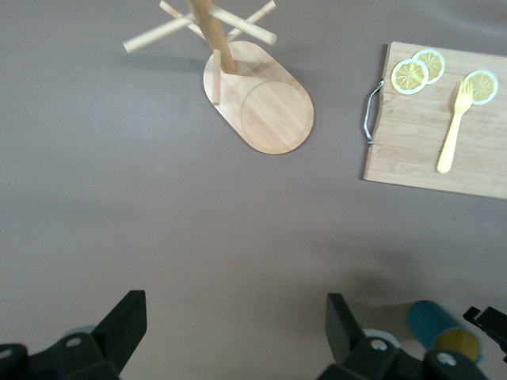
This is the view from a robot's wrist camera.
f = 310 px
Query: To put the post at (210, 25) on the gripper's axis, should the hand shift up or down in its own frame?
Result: up
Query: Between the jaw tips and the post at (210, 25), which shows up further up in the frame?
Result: the post at (210, 25)
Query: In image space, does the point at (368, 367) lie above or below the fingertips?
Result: below
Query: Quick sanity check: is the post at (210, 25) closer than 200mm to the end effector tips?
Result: no
